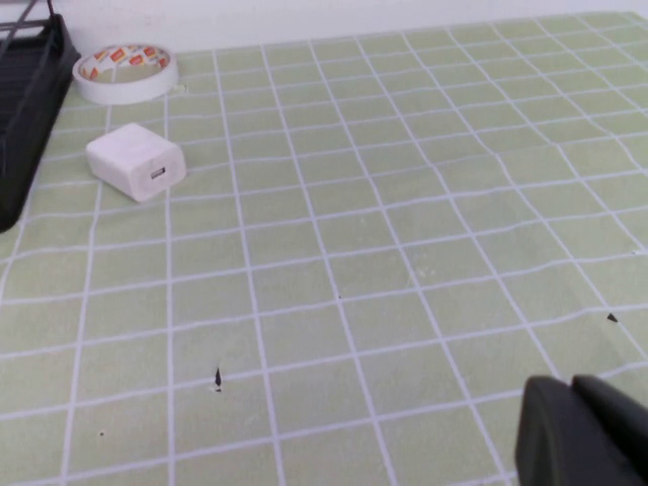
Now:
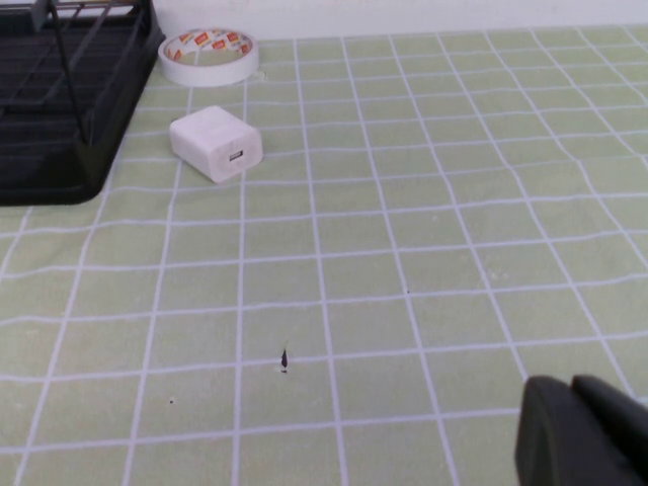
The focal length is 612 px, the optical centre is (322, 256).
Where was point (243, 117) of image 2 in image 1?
[164, 133]
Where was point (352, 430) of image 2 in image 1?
[290, 443]
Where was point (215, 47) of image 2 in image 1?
[132, 62]
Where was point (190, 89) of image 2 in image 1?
[109, 107]
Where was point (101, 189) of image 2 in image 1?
[18, 219]
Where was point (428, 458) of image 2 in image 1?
[366, 462]
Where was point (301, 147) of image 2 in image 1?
[226, 159]
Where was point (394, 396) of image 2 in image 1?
[330, 404]
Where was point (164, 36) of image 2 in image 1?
[78, 55]
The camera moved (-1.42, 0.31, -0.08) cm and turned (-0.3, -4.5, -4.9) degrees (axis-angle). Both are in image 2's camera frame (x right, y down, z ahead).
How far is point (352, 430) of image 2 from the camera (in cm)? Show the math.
In image 1: (290, 443)
Lens distortion: small
Corrected for the turn = (290, 443) rotated by (0.3, 4.5, 4.9) degrees = (322, 438)
Parallax in x = 322 - 352 = -30 px
Pixels from centre = 322 - 322 = 0 px
Depth = (focal length × move right - pixels from centre × move ahead) / parallax = (612 × (-1.42) - 0 × (-0.08)) / (-30) = (-869.04 - 0) / (-30) = -869.04 / (-30) = 29.0 cm
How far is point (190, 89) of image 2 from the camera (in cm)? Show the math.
In image 1: (109, 107)
Lens distortion: small
Corrected for the turn = (109, 107) rotated by (0.3, 4.5, 4.9) degrees = (174, 92)
Parallax in x = 174 - 190 = -16 px
Pixels from centre = 174 - 322 = -148 px
Depth = (focal length × move right - pixels from centre × move ahead) / parallax = (612 × (-1.42) - (-148) × (-0.08)) / (-16) = (-869.04 - 11.84) / (-16) = -880.88 / (-16) = 55.1 cm
